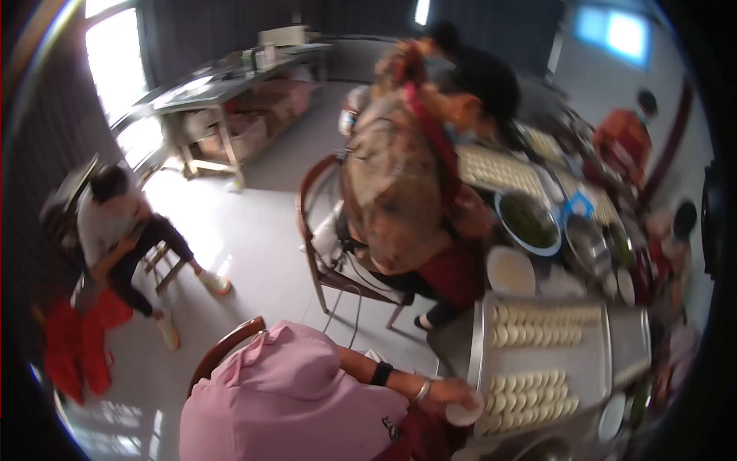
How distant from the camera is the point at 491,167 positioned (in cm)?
95.6

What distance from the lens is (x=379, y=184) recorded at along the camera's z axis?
461mm

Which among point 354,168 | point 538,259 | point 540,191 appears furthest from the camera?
point 540,191

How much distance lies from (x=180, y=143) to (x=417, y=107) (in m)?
2.264

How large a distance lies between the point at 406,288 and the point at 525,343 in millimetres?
420

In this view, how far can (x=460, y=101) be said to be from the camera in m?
0.400

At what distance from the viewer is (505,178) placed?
3.004 feet

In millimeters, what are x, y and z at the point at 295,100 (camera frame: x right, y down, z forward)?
(-694, -1263, 2171)

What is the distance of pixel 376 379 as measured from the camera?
0.971 feet

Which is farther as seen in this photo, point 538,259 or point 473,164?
point 473,164

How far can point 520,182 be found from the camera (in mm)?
909

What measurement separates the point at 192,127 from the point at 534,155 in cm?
249.4

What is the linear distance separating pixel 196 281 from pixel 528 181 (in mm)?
1875

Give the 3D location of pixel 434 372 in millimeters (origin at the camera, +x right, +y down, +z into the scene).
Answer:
(310, 651, 827)

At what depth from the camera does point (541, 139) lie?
4.161ft

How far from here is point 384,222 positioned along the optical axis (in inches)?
19.06

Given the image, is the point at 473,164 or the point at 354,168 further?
the point at 473,164

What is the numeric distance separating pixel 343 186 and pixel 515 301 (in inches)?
22.83

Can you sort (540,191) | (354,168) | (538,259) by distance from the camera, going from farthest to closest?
(540,191) > (538,259) > (354,168)

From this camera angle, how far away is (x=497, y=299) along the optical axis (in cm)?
54.0

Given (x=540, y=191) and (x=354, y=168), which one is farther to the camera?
(x=540, y=191)

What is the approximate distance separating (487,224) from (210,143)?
1932 mm

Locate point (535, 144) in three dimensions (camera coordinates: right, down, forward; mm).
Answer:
(1137, -503, 1176)
